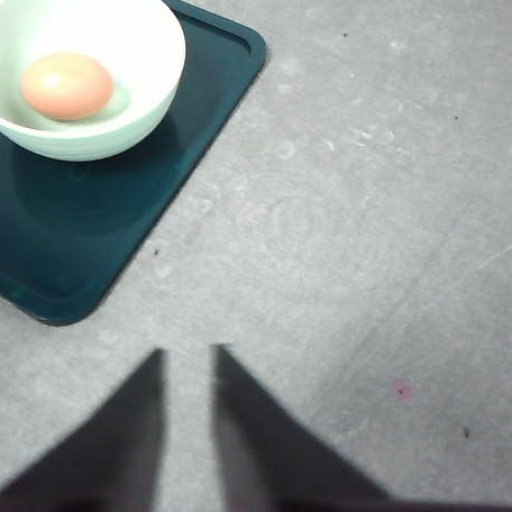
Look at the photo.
Horizontal centring requires the flat dark blue-black rectangular tray at (67, 226) to move toward the right.
The flat dark blue-black rectangular tray at (67, 226) is the target; the vertical direction the small smooth reddish-brown egg needs to travel in the image is down.
